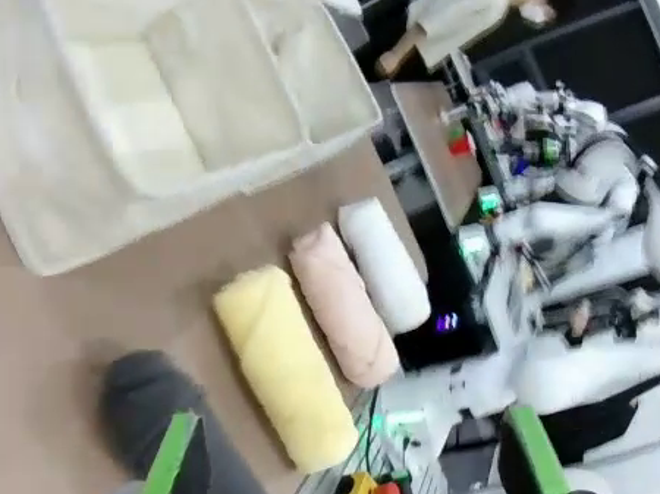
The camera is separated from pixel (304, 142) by 21.0 inches.
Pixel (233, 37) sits 21.1 inches from the camera.
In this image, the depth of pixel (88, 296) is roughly 15.8 inches.
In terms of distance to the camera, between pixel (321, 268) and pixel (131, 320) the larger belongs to pixel (321, 268).
